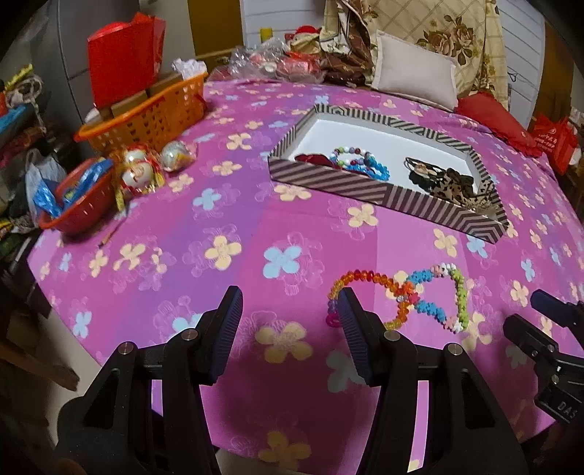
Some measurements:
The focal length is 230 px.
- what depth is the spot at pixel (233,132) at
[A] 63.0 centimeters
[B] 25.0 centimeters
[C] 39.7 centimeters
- [C] 39.7 centimeters
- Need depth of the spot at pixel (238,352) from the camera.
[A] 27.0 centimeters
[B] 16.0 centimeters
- [B] 16.0 centimeters
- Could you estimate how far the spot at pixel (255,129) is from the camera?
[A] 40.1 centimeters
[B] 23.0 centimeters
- [A] 40.1 centimeters
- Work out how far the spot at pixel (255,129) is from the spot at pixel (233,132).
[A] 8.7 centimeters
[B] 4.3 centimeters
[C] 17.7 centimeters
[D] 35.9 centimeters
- [B] 4.3 centimeters
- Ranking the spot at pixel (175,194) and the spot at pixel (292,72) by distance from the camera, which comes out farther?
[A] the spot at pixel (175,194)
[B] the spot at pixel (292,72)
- [B] the spot at pixel (292,72)
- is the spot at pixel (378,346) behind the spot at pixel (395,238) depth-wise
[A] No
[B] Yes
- [A] No
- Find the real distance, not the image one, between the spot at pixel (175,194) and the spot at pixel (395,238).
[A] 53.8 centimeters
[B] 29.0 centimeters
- [B] 29.0 centimeters
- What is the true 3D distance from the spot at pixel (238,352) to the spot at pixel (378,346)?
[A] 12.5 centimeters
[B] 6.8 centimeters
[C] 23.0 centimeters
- [A] 12.5 centimeters
